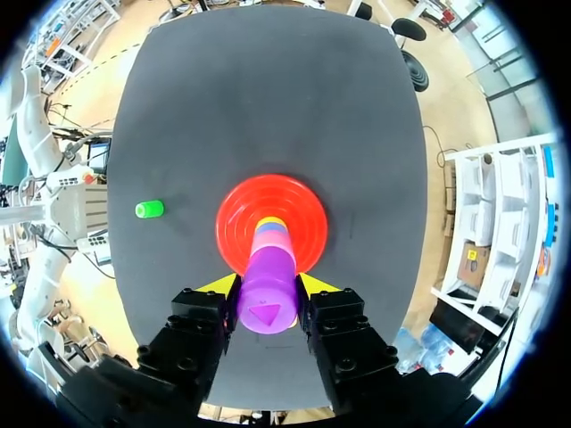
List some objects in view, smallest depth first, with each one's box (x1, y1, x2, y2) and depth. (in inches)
- green cup: [136, 200, 164, 218]; 9.9 in
- red plate: [216, 175, 327, 276]; 10.6 in

